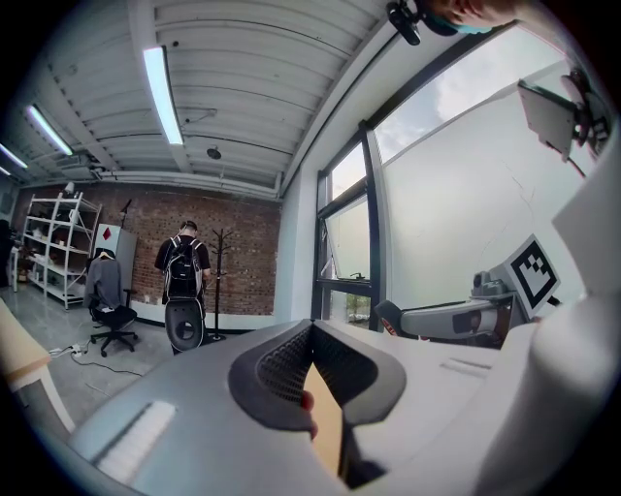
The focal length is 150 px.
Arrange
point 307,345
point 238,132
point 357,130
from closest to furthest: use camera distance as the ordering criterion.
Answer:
1. point 307,345
2. point 357,130
3. point 238,132

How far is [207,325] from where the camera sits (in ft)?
6.788

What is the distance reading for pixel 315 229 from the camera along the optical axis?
1.843 metres

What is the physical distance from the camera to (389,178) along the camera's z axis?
3.295ft

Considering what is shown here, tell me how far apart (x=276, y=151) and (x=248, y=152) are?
44.9cm

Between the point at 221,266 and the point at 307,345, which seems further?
the point at 221,266

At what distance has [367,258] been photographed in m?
1.252

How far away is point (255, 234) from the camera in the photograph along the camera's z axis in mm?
2643

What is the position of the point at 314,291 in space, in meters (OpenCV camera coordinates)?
(0.047, 0.519, 1.700)

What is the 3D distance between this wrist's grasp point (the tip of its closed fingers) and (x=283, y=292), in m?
1.985

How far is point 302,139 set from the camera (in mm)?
1658

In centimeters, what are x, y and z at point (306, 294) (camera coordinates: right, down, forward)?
(-5.5, 54.5, 166.9)

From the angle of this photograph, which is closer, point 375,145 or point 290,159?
point 375,145

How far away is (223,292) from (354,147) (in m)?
2.892

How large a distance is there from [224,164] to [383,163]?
8.241ft

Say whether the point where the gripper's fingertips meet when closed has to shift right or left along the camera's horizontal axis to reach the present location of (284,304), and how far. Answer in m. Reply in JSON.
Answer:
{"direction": "left", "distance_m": 0.353}

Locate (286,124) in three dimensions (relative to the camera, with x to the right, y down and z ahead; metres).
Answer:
(-0.306, -1.567, 1.527)

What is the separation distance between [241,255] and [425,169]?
107.18 inches

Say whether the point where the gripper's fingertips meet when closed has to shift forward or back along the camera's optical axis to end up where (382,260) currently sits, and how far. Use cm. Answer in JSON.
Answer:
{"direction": "forward", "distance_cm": 78.8}

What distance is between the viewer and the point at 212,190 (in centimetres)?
239.4

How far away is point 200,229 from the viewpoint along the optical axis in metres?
2.243

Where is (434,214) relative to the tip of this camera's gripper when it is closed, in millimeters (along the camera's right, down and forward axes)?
(704, -245, 581)

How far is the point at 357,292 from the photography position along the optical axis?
43.74 inches

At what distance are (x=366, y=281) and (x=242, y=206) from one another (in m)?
2.519

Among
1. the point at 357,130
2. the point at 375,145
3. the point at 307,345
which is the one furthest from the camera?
the point at 357,130

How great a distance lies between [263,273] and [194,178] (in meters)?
2.062

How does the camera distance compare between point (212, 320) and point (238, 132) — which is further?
point (212, 320)
